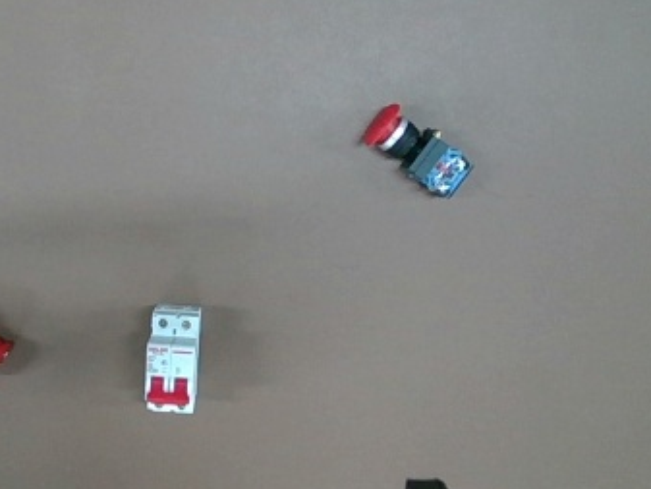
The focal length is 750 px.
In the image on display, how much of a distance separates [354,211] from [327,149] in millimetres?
54

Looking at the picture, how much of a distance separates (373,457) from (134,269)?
252 mm

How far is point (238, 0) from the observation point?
22.31 inches

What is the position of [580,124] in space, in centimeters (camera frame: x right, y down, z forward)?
(19.7, -9.4, 60.8)

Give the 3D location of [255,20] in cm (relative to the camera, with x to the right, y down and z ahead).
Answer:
(-5.4, -17.3, 57.0)

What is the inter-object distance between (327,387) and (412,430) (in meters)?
0.079

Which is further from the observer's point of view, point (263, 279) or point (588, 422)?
point (588, 422)

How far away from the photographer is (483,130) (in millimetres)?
601

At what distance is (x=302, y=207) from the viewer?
596mm

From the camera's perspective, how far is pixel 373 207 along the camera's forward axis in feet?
1.974

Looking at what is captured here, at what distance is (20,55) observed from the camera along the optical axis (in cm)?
55.5

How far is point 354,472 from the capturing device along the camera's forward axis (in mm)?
635

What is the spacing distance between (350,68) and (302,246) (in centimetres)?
14.4

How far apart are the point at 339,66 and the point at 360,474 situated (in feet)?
1.096

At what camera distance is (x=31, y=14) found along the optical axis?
0.551m

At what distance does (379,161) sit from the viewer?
1.957 ft

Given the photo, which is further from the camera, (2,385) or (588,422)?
(588,422)

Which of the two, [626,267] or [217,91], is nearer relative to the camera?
[217,91]

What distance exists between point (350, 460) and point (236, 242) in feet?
0.677

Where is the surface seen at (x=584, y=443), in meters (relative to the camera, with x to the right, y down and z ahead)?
(0.211, 0.164, 0.649)

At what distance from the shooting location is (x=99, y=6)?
0.556 m
